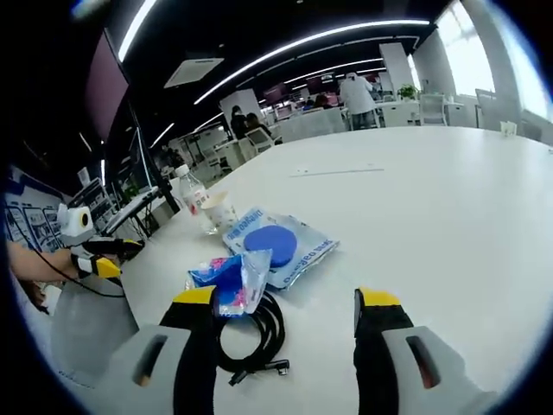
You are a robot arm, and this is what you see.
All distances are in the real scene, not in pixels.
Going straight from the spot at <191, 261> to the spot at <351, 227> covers 33 centimeters.
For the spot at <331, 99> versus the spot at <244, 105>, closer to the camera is the spot at <331, 99>.
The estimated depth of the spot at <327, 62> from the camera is 402 centimeters.
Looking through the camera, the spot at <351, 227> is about 28 centimeters away.
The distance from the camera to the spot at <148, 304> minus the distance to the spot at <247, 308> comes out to 8 centimeters.
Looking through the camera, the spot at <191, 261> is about 34 centimeters away.
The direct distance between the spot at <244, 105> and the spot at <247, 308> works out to 586 centimeters.
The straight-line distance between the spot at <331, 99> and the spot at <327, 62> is 274 centimeters.
